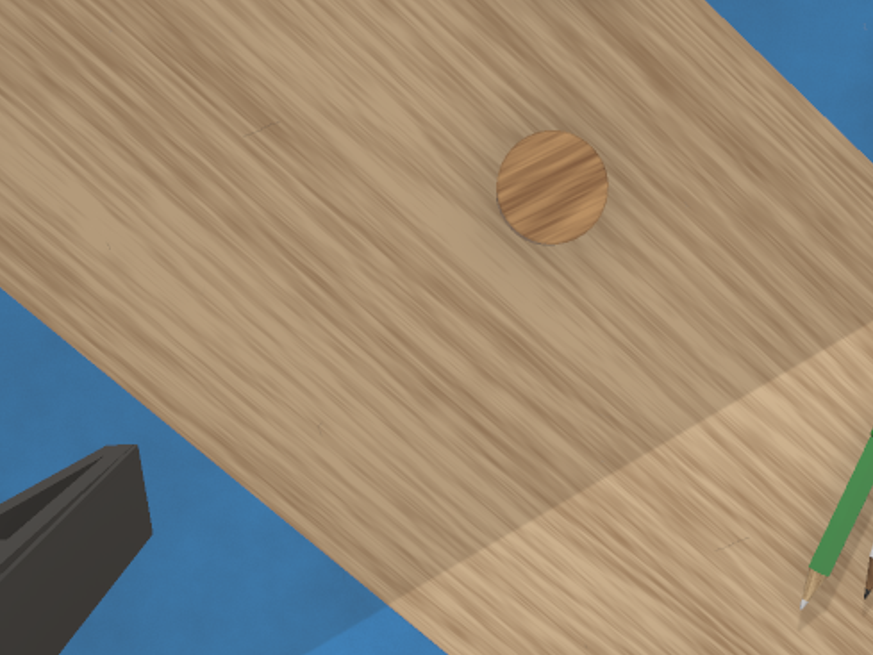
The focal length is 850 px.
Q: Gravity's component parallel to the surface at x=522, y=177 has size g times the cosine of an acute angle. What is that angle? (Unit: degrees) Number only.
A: 90
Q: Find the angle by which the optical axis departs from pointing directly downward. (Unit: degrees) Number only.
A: 5
